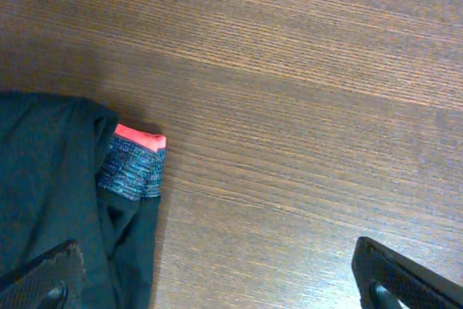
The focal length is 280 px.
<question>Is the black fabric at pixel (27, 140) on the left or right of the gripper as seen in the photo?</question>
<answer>left</answer>
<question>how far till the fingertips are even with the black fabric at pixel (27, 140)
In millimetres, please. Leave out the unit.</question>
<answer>96</answer>
